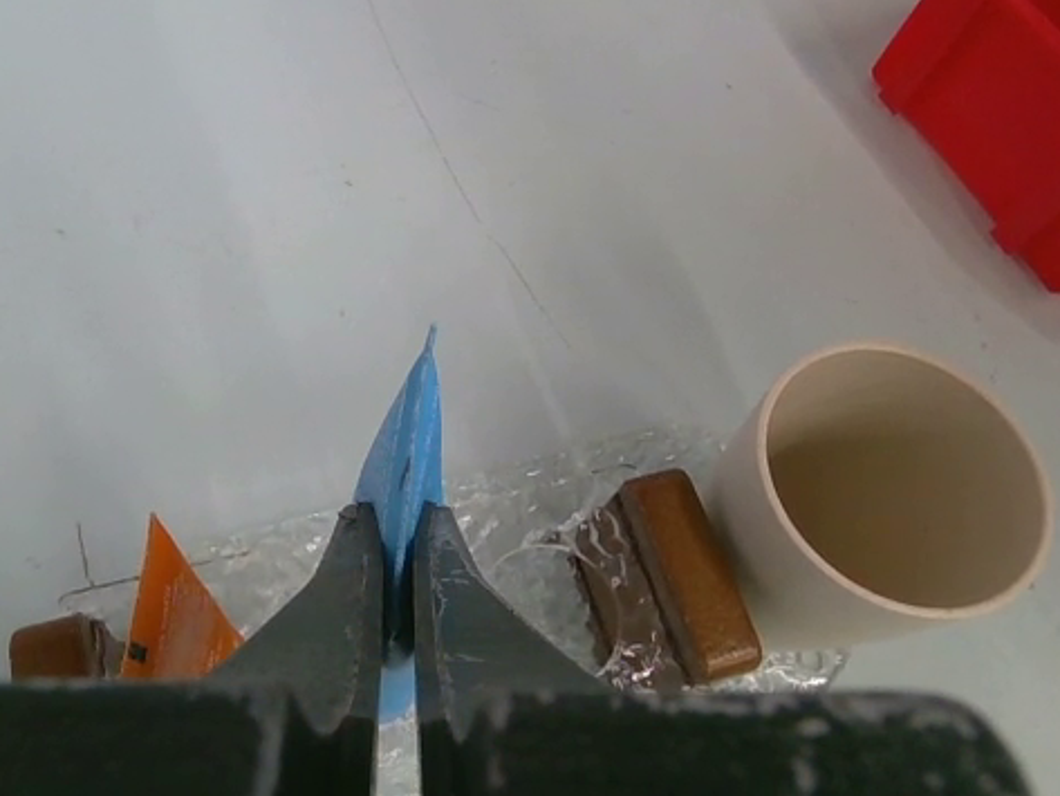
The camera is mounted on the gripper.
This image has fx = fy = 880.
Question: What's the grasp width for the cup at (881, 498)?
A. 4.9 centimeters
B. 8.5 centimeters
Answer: B. 8.5 centimeters

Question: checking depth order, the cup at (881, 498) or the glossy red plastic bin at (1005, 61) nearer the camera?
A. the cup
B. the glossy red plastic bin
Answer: A. the cup

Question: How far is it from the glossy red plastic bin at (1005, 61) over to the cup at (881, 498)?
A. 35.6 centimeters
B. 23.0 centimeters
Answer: B. 23.0 centimeters

